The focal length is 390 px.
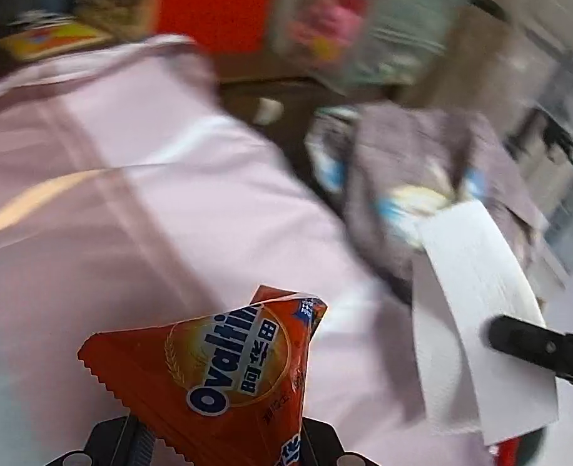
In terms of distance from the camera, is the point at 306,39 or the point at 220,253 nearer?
the point at 220,253

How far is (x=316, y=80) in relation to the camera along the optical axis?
59.3cm

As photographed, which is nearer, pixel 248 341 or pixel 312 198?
pixel 248 341

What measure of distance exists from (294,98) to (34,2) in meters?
0.547

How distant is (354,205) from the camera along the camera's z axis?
0.496 meters

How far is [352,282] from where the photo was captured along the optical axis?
0.966ft

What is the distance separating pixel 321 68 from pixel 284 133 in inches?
5.86

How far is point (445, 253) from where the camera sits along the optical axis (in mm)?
215

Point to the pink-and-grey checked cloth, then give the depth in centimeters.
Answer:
[109,216], 28.1 centimeters

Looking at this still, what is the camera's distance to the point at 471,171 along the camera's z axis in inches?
18.22

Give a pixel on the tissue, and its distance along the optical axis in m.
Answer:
(472, 316), 0.197 m

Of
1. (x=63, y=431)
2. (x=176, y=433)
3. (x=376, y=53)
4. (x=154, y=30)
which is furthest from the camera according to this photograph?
(x=376, y=53)

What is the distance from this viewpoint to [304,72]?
598 mm

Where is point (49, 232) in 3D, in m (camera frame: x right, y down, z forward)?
(-0.182, -0.006, 0.259)

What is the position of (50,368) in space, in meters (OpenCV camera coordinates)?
(-0.142, 0.080, 0.191)

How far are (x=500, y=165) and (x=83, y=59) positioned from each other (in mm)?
626

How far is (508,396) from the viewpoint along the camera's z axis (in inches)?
6.80

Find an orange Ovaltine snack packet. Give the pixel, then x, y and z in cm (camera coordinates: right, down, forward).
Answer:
(222, 385), at (-1.4, 3.6, 8.4)

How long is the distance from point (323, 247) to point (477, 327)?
0.459ft

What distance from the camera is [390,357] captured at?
10.52 inches
